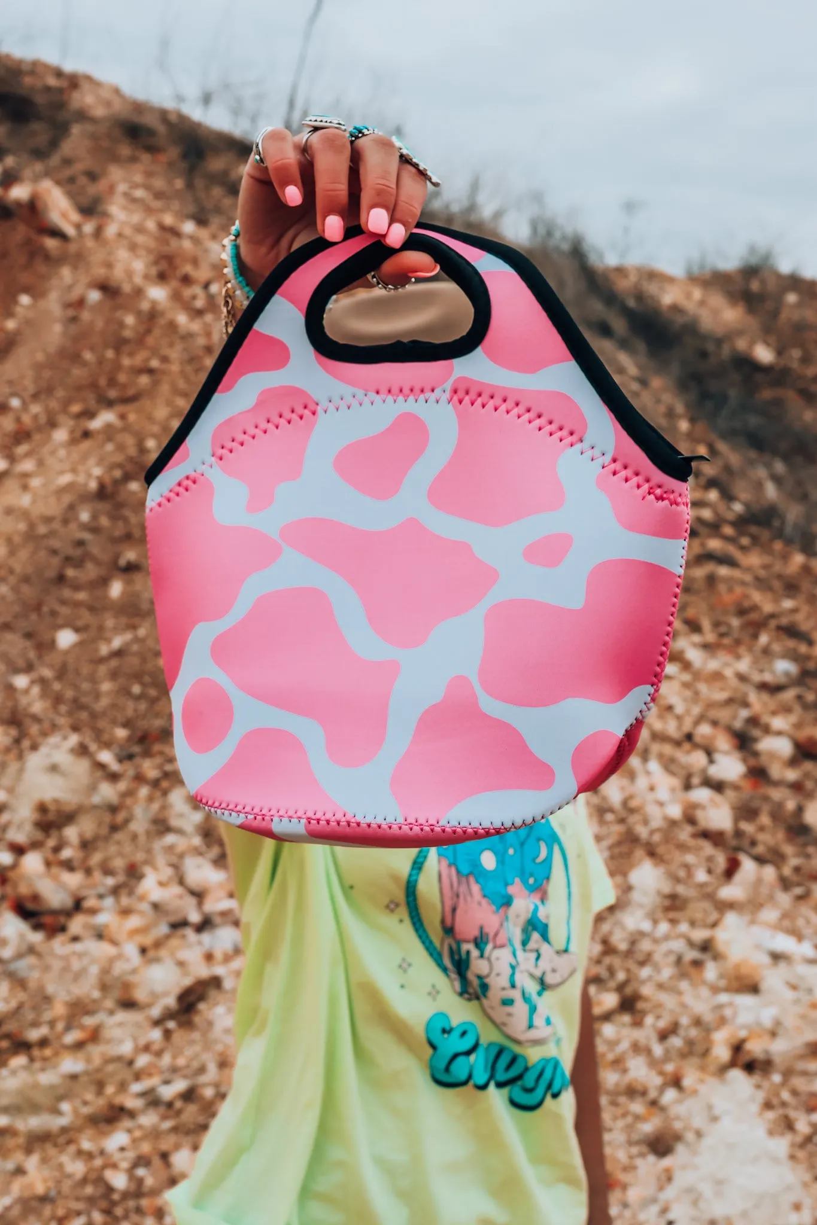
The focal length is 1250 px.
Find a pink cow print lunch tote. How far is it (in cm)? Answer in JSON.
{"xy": [410, 563], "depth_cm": 65.3}
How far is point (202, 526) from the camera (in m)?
0.68
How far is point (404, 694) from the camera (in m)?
0.63
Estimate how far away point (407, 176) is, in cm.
66.8
